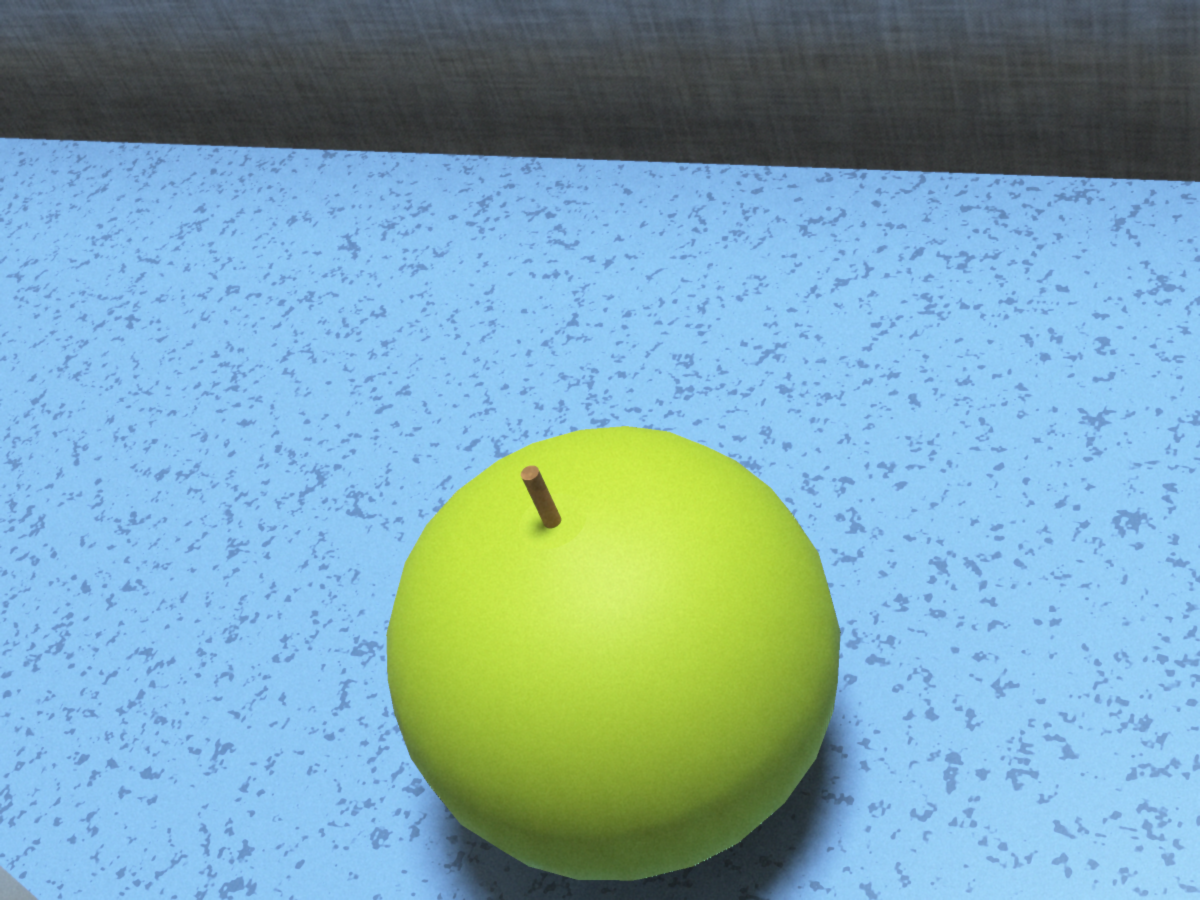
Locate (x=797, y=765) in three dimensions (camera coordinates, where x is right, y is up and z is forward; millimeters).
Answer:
(27, -43, 229)

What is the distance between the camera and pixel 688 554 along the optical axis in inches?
8.61

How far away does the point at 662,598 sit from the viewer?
215mm

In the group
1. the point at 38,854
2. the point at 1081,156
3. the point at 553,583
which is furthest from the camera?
the point at 1081,156

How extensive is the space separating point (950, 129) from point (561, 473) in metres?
0.187

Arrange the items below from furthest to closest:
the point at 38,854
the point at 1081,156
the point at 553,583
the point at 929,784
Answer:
the point at 1081,156 → the point at 38,854 → the point at 929,784 → the point at 553,583

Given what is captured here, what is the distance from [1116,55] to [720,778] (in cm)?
20.2

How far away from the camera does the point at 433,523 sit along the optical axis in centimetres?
23.9

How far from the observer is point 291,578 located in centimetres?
31.6

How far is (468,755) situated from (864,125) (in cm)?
21.7

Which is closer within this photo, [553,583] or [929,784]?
[553,583]

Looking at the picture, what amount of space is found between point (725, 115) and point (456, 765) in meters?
0.221

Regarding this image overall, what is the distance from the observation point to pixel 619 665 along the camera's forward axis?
0.213 metres

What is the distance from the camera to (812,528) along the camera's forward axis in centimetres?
28.9

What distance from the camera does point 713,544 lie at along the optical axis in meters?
0.220

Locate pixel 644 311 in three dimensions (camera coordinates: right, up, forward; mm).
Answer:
(9, 28, 338)

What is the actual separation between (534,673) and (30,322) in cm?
22.8

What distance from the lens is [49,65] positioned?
484mm

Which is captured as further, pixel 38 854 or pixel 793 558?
pixel 38 854

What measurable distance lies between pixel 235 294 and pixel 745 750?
205 millimetres

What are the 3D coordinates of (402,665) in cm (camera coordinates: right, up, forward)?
(-2.7, -3.0, 23.0)

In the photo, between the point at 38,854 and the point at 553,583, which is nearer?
the point at 553,583

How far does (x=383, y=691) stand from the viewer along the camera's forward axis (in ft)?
0.956
